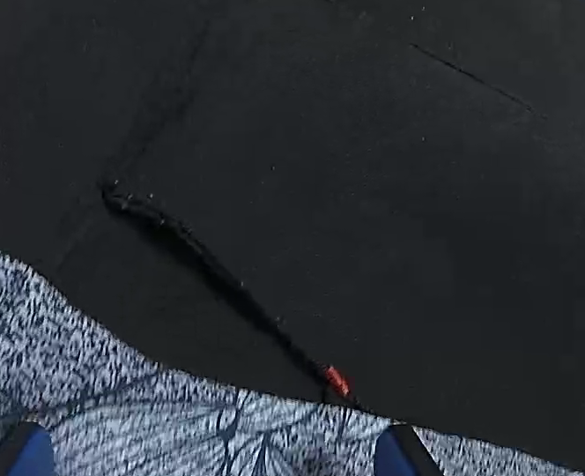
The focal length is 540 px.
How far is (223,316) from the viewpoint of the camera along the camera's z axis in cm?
13.8

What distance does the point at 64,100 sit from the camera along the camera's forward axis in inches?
5.20

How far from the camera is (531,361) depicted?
17.8 centimetres

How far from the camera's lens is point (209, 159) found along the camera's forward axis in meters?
0.147

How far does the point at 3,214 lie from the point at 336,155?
0.321 feet

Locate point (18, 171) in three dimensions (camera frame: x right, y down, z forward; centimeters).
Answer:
(-6.7, -1.8, 12.2)

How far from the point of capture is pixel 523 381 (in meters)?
0.174

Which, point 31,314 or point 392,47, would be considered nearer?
point 31,314

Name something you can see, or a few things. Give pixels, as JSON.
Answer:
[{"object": "grey-blue leaf-print side band", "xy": [171, 442]}]

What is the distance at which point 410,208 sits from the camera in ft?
0.566

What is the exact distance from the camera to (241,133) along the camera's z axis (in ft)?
0.503

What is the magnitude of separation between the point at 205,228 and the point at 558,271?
139 mm

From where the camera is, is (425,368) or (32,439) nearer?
(32,439)

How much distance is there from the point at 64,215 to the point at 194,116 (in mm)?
46

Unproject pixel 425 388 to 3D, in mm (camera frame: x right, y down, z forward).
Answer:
(42, 45, 159)

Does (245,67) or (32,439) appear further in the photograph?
(245,67)

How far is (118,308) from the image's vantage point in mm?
126

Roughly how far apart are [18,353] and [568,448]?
7.36 inches
